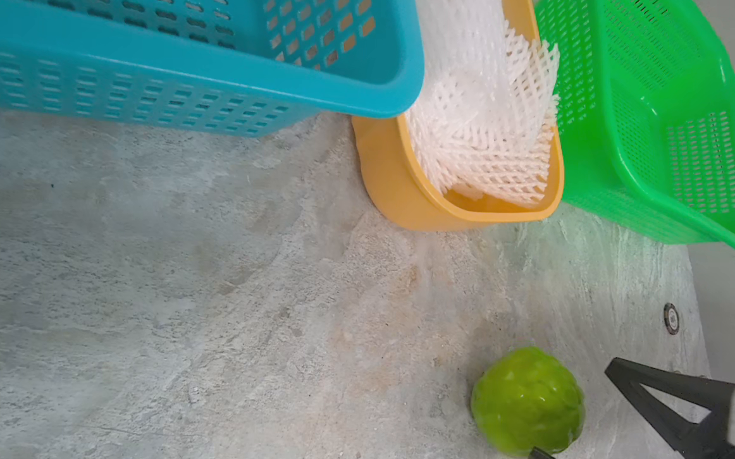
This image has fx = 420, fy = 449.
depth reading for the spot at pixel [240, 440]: 22 centimetres
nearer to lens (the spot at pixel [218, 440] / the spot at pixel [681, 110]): the spot at pixel [218, 440]
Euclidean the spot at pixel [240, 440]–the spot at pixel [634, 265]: 49 centimetres
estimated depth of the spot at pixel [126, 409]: 20 centimetres
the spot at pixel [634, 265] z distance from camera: 49 centimetres
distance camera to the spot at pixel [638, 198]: 35 centimetres
